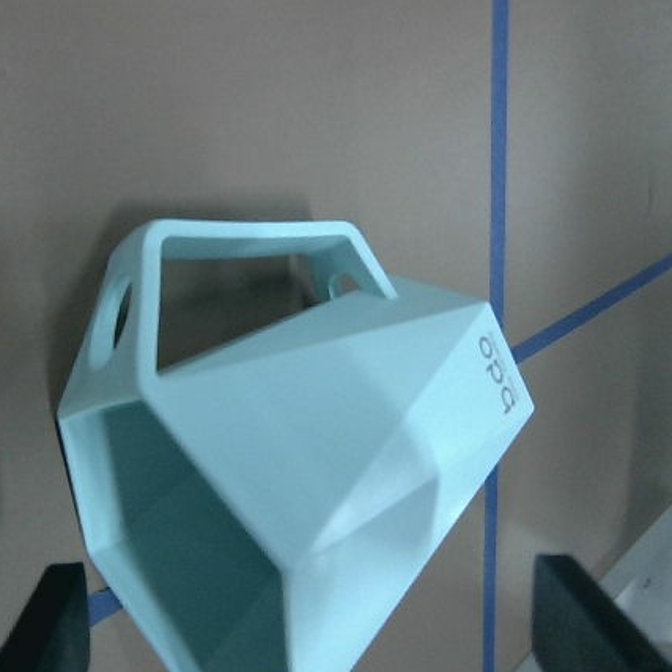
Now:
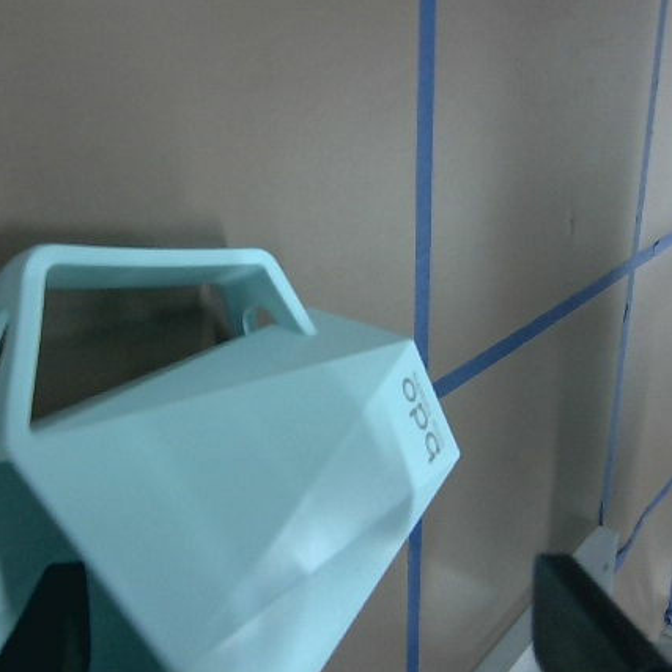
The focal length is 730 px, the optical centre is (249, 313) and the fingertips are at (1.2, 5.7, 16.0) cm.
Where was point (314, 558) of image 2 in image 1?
[398, 491]
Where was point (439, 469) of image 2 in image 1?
[514, 420]
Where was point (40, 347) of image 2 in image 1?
[160, 306]
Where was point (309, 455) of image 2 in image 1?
[394, 401]
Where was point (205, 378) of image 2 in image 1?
[299, 335]
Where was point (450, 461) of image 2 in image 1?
[525, 414]
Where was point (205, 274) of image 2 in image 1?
[294, 245]
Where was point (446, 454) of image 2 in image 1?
[521, 406]
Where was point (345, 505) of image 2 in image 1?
[427, 445]
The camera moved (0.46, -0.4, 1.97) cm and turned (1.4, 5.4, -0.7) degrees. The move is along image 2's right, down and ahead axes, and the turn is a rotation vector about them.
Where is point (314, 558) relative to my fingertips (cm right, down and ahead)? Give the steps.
In image 1: (398, 491)
Lens distortion: small
With the camera's turn undone = (398, 491) rotated by (-1.4, -5.4, 0.7) degrees = (326, 509)
Shift in y = 509 - 558 = -49 px
Pixels from centre = 509 - 313 = 196 px
Depth = (focal length * move down - pixels from centre * move ahead) / shift = (730 * (-0.4) - 196 * 1.97) / (-49) = (-292 - 386.12) / (-49) = -678.12 / (-49) = 13.8 cm
Right of the camera = (x - centre x) * depth / focal length = (314 - 249) * 13.8 / 730 = 1.2 cm
Down from the camera = (y - centre y) * depth / focal length = (558 - 313) * 13.8 / 730 = 4.6 cm
Offset = (right, down, depth) - fingertips = (1.2, 4.6, 13.8) - (1.2, 5.7, 16.0) = (0.0, -1.1, -2.2) cm
If I closed now, would that point be between the fingertips? maybe
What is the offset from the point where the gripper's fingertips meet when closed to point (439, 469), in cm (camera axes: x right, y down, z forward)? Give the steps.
In image 1: (514, 420)
Lens distortion: small
With the camera's turn undone = (514, 420) rotated by (-1.4, -5.4, 0.7) degrees = (438, 438)
Shift in y = 438 - 469 = -31 px
Pixels from centre = 438 - 313 = 125 px
Depth = (focal length * move down - pixels from centre * move ahead) / shift = (730 * (-0.4) - 125 * 1.97) / (-31) = (-292 - 246.25) / (-31) = -538.25 / (-31) = 17.4 cm
Right of the camera = (x - centre x) * depth / focal length = (439 - 249) * 17.4 / 730 = 4.5 cm
Down from the camera = (y - centre y) * depth / focal length = (469 - 313) * 17.4 / 730 = 3.7 cm
Offset = (right, down, depth) - fingertips = (4.5, 3.7, 17.4) - (1.2, 5.7, 16.0) = (3.3, -2.0, 1.4) cm
If I closed now, would that point be between the fingertips? no
